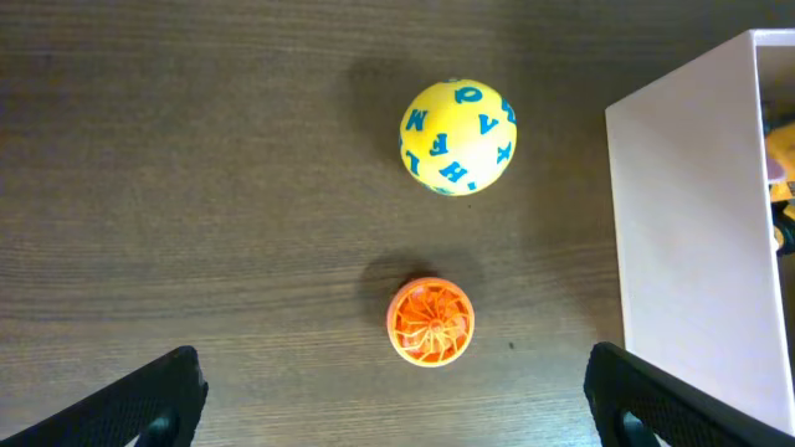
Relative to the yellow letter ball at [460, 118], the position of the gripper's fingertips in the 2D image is lower.
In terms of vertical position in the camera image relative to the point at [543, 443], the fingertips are further up.
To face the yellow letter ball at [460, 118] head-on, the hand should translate 3.2cm right and 3.1cm up.
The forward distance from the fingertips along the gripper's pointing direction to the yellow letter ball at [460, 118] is 13.7cm.
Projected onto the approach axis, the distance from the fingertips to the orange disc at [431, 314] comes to 11.6cm.
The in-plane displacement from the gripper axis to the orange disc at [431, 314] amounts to 2.0cm right and 7.7cm down.
